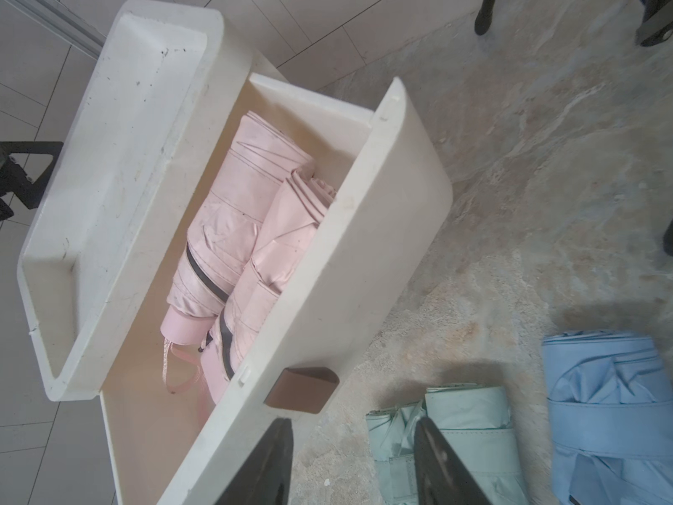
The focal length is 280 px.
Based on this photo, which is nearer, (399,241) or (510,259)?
(399,241)

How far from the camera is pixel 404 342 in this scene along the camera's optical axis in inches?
12.37

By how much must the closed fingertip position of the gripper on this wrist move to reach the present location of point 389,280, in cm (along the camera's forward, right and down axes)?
(6.9, 2.5, -4.0)

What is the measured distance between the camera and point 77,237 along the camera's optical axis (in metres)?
0.310

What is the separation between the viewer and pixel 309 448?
0.358m

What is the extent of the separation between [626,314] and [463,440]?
158 mm

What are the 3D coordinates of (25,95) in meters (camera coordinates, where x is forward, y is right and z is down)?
(0.496, -0.500, -0.236)

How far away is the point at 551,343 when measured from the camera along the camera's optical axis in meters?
0.204

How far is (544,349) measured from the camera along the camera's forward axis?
21.0cm

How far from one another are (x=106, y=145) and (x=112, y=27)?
0.317 feet

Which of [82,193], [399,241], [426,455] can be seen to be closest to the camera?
[426,455]

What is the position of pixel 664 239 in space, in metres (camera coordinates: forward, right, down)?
(0.196, 0.242, -0.009)

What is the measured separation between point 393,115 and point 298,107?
7.1 cm

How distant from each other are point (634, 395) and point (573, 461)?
57mm

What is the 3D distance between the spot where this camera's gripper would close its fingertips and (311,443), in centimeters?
32.1

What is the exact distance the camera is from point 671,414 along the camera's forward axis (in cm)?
15.8

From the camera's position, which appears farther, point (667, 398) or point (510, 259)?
point (510, 259)

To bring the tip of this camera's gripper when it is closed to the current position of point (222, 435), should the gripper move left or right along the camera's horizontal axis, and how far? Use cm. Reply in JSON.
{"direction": "left", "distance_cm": 5.8}

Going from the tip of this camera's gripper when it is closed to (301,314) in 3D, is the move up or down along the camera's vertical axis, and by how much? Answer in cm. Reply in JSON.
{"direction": "up", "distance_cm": 2.9}

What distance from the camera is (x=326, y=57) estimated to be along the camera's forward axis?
48.4 centimetres

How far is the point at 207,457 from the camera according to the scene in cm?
13.4

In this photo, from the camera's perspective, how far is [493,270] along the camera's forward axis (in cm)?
27.6

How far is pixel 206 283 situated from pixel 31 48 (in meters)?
0.600

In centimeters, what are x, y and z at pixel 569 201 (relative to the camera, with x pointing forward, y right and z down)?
(25.0, 21.4, -4.3)

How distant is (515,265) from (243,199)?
24.9 centimetres

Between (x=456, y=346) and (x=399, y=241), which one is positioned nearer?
(x=399, y=241)

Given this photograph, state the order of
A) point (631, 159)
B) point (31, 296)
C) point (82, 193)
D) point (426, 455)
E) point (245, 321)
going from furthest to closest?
point (82, 193), point (31, 296), point (631, 159), point (245, 321), point (426, 455)
